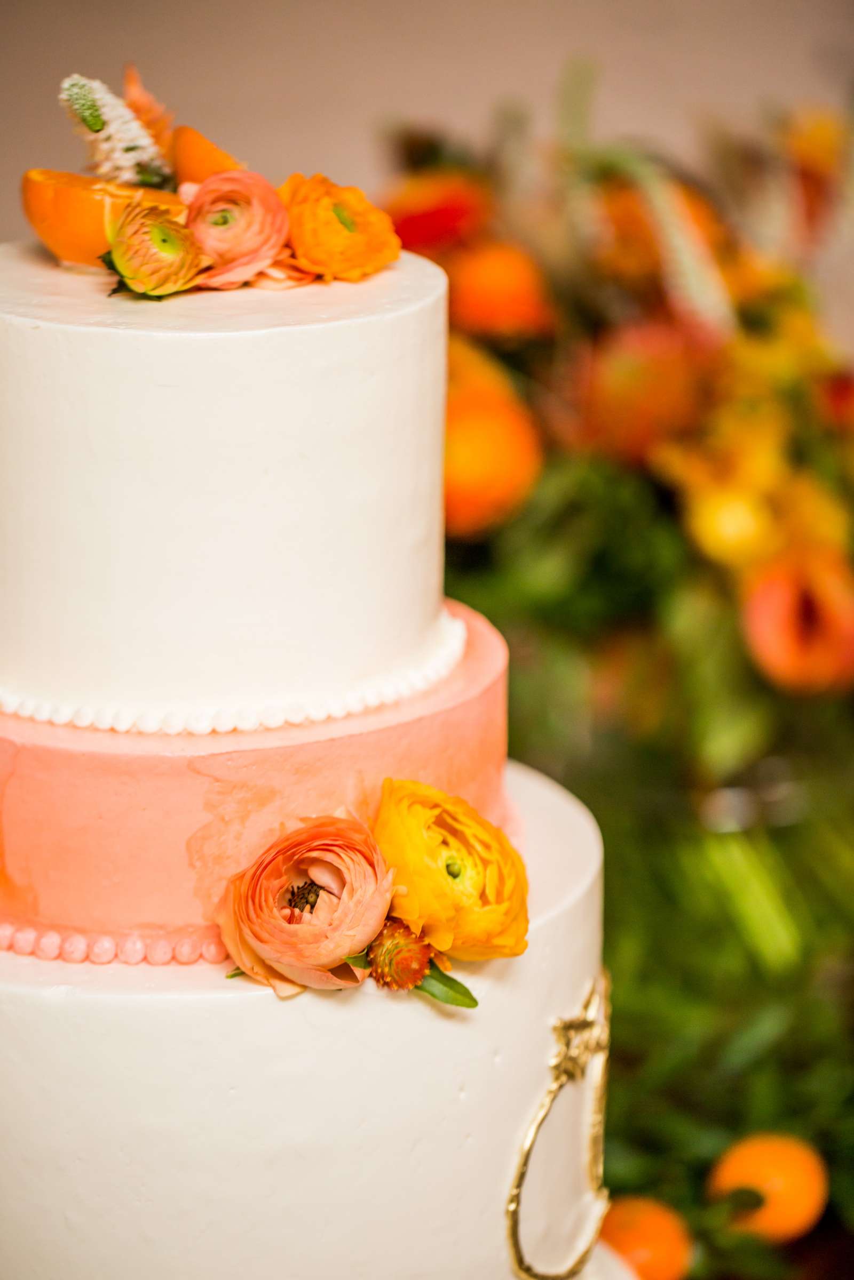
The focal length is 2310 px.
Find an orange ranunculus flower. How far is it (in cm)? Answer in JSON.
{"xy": [452, 873], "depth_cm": 71.4}
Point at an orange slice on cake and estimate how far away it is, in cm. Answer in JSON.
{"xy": [82, 212], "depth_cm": 73.7}
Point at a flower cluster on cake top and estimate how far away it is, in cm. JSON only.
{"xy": [192, 208], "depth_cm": 72.2}
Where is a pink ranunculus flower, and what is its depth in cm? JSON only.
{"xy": [307, 906], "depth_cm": 70.5}
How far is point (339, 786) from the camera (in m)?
0.728
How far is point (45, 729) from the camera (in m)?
0.718
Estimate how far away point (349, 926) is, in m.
0.695
